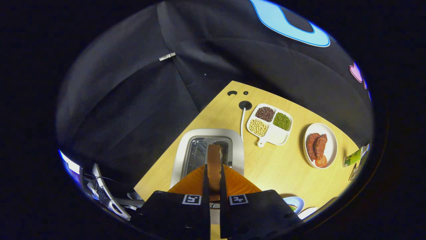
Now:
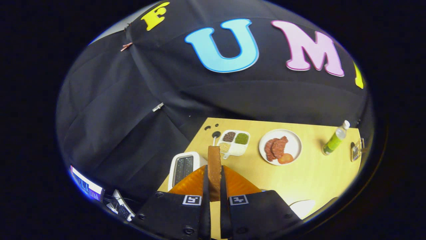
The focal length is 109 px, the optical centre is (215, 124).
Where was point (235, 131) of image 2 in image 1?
[273, 108]
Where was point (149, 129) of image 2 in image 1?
[147, 83]
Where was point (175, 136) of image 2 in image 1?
[179, 96]
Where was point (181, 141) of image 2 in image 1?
[187, 103]
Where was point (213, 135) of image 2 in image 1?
[241, 105]
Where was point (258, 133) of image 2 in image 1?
[300, 121]
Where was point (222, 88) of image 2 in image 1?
[273, 49]
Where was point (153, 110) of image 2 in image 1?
[160, 59]
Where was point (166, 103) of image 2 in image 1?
[179, 53]
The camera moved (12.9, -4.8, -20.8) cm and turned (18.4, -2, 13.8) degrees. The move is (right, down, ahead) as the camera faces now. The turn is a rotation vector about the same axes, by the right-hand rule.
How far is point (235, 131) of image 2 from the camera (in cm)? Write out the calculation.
Same point in image 1: (273, 108)
Lens distortion: too large to triangulate
Estimated depth ≈ 60.0 cm
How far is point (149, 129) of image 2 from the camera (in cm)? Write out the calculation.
Same point in image 1: (147, 83)
Lens distortion: too large to triangulate
Estimated depth ≈ 78.0 cm
